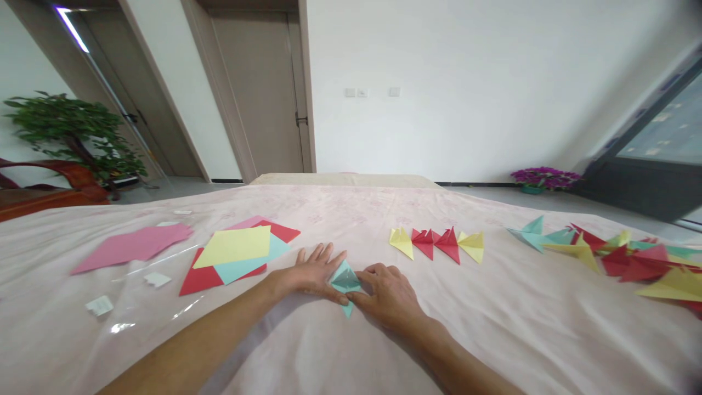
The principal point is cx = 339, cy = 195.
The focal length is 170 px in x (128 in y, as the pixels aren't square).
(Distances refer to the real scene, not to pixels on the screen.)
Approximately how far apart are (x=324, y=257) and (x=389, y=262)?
0.152 m

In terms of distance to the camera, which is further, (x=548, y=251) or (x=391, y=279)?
(x=548, y=251)

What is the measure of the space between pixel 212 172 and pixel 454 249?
8.133ft

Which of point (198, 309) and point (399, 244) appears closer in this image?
point (198, 309)

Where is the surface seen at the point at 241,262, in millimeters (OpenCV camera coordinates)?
(-223, 202, 389)

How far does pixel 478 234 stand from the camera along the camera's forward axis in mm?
436

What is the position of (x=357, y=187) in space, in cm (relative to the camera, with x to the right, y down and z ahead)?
(9.0, -4.9, 85.0)

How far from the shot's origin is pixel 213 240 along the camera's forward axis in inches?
18.17

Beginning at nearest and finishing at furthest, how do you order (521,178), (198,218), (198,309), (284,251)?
1. (198,309)
2. (284,251)
3. (198,218)
4. (521,178)

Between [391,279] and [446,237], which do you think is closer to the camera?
[391,279]

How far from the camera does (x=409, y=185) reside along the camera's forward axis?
2.902ft

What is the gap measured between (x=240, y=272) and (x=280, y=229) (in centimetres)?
17.5

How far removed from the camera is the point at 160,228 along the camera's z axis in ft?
1.633

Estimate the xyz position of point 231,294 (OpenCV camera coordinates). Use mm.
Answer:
(-200, 244, 316)

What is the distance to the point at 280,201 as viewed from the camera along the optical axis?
2.269 ft

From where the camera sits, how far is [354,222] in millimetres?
547

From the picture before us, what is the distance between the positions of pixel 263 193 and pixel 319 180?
0.309m

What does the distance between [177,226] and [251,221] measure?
0.211m

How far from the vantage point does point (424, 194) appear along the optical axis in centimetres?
78.8

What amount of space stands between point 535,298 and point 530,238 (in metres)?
0.239

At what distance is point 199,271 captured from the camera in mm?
365

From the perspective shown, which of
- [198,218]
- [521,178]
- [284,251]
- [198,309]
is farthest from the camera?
[521,178]

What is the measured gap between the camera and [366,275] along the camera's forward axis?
12.57 inches
